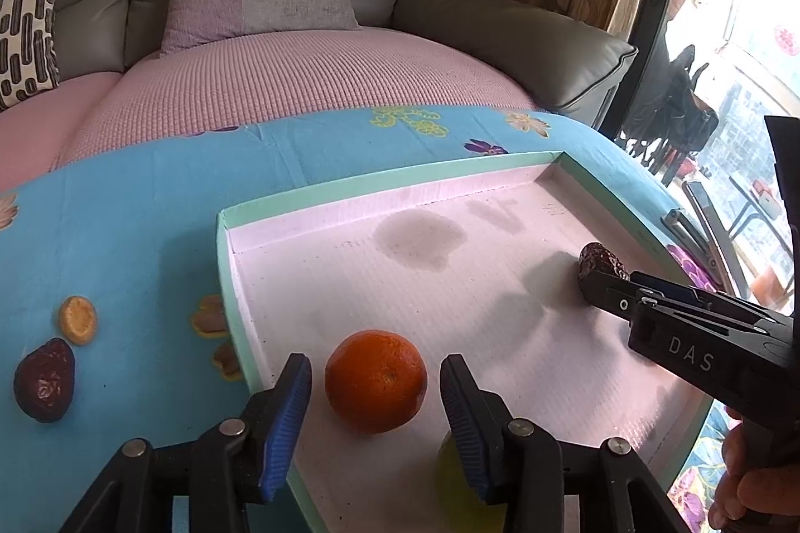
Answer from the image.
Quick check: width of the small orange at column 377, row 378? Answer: 3.7 centimetres
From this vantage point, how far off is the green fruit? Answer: 8.5 centimetres
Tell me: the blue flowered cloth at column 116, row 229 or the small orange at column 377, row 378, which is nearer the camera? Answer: the small orange
